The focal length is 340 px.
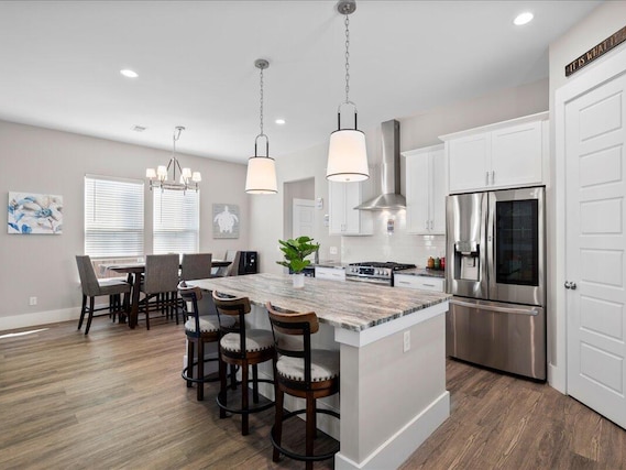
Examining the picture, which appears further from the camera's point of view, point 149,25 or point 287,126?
point 287,126

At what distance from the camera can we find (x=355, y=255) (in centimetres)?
536

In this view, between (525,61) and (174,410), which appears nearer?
(174,410)

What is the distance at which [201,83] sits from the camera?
3.63 metres

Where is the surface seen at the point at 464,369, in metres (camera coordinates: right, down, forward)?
(1.52, 1.34, 3.34)

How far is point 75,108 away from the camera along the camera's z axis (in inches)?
172

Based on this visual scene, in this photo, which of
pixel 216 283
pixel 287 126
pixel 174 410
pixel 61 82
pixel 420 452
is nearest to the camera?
pixel 420 452

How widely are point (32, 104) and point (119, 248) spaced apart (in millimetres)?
2429

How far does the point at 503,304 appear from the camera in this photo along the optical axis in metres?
3.14

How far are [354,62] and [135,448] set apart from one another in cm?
347

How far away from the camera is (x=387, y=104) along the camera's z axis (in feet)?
13.8

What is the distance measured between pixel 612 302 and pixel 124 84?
15.6ft

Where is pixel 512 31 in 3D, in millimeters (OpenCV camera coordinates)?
(1596, -1630, 2667)

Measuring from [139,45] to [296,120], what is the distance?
7.37ft

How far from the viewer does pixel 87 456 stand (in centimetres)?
209

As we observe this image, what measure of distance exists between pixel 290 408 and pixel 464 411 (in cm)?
131

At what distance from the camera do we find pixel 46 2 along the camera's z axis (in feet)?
7.96

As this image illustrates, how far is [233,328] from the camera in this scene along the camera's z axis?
2.40 m

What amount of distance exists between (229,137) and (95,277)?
9.24ft

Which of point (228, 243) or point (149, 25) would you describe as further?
point (228, 243)

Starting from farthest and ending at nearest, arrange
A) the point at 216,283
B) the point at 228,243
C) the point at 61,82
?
the point at 228,243 > the point at 61,82 > the point at 216,283

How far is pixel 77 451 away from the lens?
214 cm

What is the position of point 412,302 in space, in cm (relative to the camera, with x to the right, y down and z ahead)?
(64, 43, 216)
